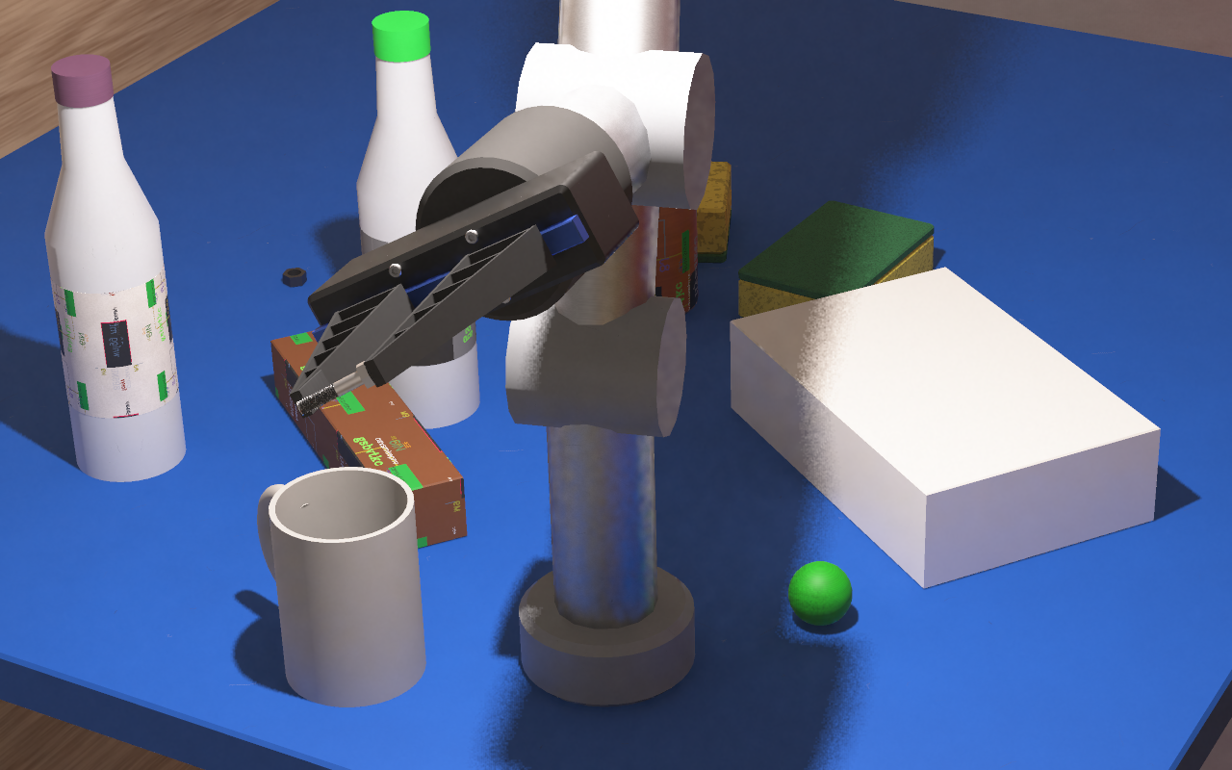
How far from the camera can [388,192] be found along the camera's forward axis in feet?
4.87

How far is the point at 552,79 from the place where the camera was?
1114mm

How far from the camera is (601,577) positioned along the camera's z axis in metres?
1.30

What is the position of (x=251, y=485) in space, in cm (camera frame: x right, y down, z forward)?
(-19.7, 5.4, 150.3)

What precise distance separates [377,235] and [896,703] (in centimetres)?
39.6

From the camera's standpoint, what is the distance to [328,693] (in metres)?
1.32

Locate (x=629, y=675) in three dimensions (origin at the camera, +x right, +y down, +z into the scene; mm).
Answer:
(7, 136, 1303)

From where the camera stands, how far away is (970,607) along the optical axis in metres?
1.38

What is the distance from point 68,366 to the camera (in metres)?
1.49

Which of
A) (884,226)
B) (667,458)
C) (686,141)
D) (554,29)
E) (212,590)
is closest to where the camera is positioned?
(686,141)

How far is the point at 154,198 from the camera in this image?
1829 millimetres

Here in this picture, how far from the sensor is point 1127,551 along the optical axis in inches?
55.92

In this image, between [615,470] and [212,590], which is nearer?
[615,470]

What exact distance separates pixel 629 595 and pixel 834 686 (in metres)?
0.11

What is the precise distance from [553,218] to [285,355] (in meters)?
0.62

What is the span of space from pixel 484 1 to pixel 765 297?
1.885ft

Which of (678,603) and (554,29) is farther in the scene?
(554,29)
